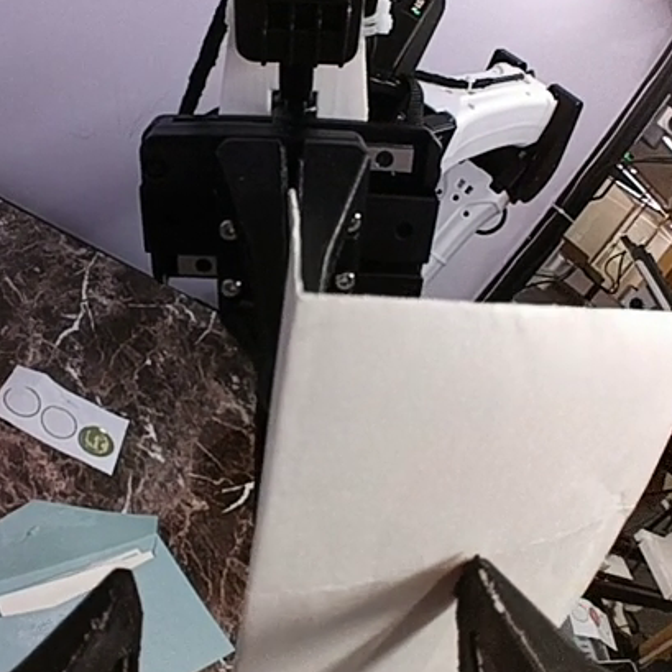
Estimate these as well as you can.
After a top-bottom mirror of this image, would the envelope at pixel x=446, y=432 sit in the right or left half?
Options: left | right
right
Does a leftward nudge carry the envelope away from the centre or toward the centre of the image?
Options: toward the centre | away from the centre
toward the centre
